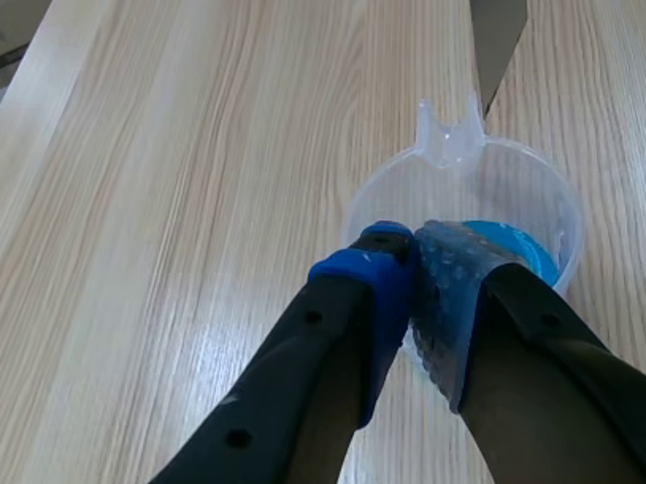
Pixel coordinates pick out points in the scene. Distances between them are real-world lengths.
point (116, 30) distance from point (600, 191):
442 mm
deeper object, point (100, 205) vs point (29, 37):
Point (29, 37)
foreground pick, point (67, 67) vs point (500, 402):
Point (500, 402)
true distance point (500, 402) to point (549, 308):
16 mm
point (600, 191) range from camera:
329 mm
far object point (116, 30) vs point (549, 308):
Point (116, 30)
